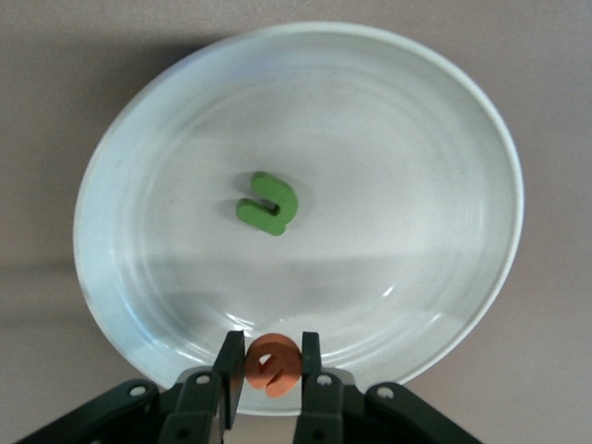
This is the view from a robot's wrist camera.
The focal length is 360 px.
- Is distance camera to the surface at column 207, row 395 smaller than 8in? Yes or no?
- yes
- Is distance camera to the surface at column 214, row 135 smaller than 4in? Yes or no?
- no
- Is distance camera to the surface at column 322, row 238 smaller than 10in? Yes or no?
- yes
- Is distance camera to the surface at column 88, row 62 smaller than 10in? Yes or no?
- yes
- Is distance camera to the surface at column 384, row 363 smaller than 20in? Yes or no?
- yes
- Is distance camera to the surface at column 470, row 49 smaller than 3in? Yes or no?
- no
